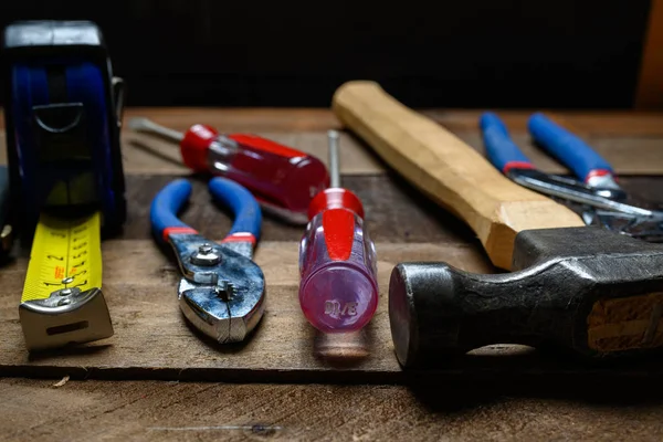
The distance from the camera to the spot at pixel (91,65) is 467 mm.
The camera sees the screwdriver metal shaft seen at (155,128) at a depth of 615 mm.
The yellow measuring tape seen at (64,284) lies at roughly 424 mm from the camera.
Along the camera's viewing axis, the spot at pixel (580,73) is 723 mm out.
